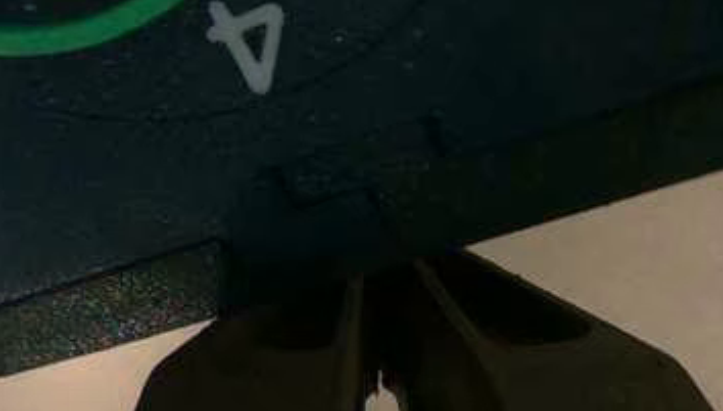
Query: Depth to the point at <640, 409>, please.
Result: 7.9 centimeters
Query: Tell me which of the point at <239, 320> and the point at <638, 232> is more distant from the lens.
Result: The point at <638, 232>
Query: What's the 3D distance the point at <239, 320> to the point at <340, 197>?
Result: 1.8 centimeters
